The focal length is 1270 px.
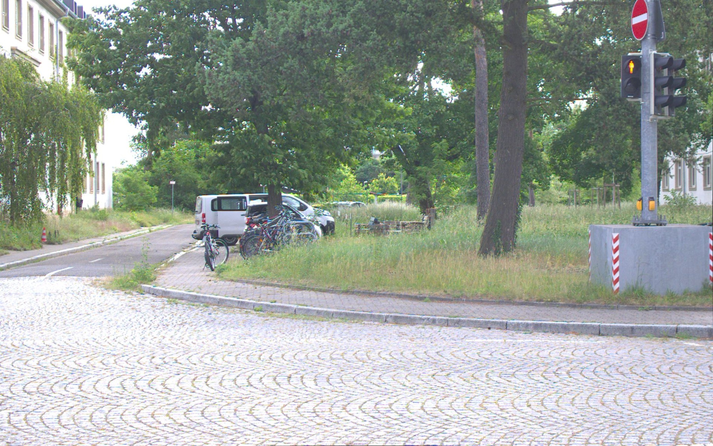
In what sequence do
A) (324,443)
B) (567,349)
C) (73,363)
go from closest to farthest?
(324,443) < (73,363) < (567,349)

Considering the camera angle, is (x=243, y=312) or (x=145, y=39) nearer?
(x=243, y=312)

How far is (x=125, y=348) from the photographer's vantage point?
13.1 meters

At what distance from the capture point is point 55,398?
975cm

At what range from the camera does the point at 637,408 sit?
30.6ft

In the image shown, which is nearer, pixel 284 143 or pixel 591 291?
pixel 591 291

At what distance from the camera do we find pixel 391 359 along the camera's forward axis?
1201 cm

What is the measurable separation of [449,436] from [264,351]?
4708mm

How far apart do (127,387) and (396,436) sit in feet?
9.37

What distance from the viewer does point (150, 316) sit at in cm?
1727

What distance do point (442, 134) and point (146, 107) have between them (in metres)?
24.8

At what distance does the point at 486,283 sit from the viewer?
64.1 ft

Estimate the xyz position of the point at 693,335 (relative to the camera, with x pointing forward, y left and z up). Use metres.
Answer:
(14.90, -3.97, -1.36)

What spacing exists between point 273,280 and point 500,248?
17.9ft

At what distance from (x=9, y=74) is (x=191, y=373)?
123ft

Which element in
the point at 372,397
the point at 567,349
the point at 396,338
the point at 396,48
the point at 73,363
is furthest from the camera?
the point at 396,48

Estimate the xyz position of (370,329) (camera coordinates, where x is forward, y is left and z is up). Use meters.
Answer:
(15.55, -0.19, -1.35)

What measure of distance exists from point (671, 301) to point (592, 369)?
6236 mm

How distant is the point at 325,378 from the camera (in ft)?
35.2

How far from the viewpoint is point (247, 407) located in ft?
30.6

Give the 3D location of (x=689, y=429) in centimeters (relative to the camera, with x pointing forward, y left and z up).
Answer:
(850, -224, -140)

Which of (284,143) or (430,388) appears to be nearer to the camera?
(430,388)

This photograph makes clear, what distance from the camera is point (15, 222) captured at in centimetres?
4316
